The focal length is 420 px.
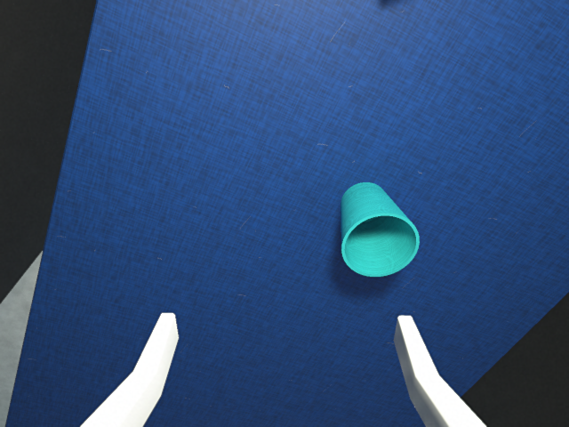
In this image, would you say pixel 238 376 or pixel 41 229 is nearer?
pixel 238 376

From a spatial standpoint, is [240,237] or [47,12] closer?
[240,237]

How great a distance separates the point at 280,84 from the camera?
41.2cm

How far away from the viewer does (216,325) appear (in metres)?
0.573

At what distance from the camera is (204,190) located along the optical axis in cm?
46.9

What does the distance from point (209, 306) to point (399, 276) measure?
249 mm

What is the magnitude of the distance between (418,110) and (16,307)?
1.683 m

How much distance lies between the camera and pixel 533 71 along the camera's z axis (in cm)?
41.3

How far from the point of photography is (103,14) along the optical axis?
377mm

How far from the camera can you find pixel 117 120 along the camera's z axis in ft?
1.397

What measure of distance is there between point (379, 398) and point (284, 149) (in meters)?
0.445

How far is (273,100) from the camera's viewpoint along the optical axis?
42.0 centimetres

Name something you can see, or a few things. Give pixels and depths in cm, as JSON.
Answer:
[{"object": "cup", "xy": [375, 235], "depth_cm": 47.1}]

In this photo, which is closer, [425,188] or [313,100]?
[313,100]

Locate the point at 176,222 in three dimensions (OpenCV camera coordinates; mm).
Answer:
(-125, 11, 489)

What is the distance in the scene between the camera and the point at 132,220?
486 millimetres

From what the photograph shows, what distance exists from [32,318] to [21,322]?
1292 millimetres

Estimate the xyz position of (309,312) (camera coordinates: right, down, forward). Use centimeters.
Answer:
(3.4, 13.2, 56.7)
